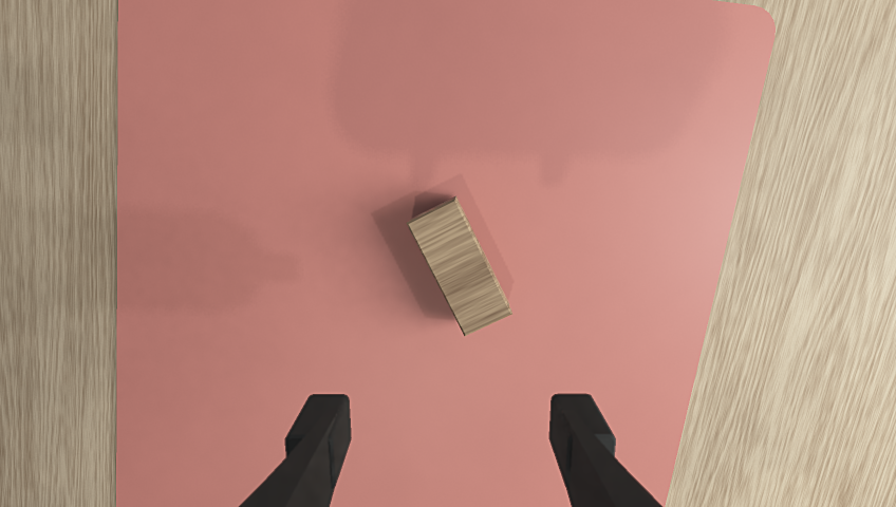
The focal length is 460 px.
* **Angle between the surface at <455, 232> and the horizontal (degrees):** 0°
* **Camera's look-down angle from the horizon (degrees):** 80°
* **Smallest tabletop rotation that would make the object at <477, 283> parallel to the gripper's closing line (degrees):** 64°
